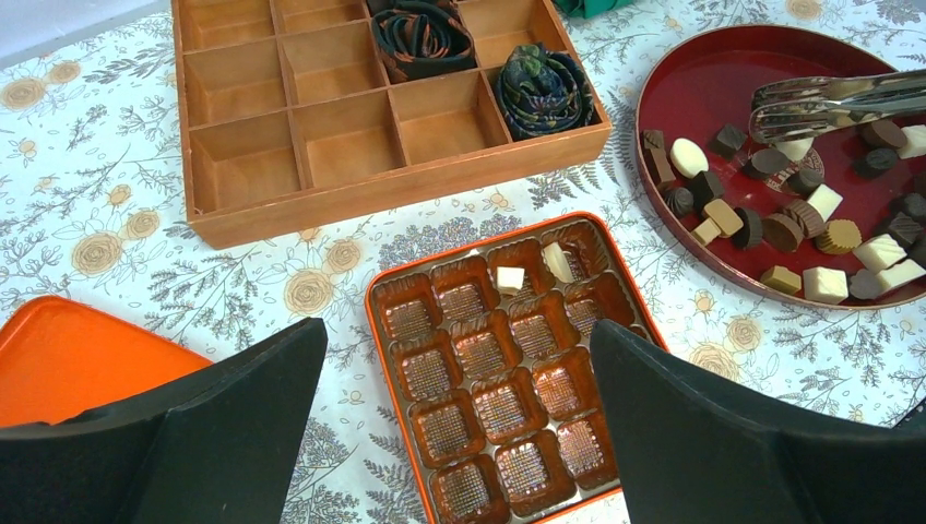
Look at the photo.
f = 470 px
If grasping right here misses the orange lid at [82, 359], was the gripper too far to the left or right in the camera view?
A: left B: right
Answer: B
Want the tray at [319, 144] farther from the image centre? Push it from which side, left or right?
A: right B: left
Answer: A
